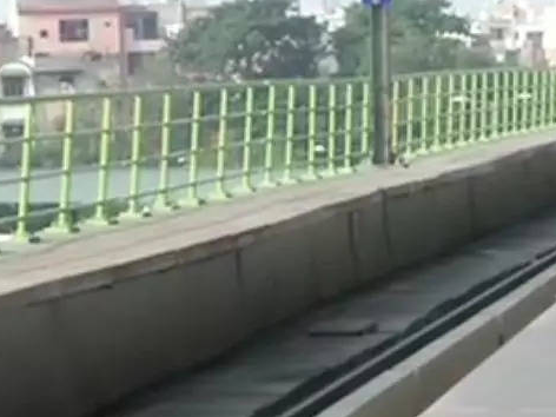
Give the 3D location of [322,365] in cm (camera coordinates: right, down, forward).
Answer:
(32, 115, 1659)

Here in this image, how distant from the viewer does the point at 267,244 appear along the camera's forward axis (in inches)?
727

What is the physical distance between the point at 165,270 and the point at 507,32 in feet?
201

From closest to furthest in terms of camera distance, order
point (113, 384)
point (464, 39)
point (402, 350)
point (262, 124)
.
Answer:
point (113, 384), point (402, 350), point (262, 124), point (464, 39)

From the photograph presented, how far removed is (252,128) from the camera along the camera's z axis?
2417 cm

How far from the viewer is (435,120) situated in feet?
109

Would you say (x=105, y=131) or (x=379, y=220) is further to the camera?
(x=379, y=220)

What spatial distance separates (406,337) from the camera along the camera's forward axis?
18287mm

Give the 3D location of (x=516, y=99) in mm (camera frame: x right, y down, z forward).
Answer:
(4260, -1948, 40491)

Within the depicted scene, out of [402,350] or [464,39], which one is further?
[464,39]

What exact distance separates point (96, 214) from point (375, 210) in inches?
153

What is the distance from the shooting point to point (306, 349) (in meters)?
17.6

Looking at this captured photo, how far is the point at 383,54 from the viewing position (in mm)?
27629

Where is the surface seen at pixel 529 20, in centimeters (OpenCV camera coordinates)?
(873, -653, 7876)

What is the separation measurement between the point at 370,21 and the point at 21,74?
9.80 meters

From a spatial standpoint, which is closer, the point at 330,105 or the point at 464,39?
the point at 330,105

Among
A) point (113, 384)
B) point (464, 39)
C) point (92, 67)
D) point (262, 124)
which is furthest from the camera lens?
point (464, 39)

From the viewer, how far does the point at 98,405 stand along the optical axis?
14085mm

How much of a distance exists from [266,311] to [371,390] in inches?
176

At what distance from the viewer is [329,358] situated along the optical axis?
17.0 m

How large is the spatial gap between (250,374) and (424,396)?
172 centimetres

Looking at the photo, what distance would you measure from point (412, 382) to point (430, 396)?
441 millimetres

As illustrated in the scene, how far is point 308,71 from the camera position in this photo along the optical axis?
28273 millimetres
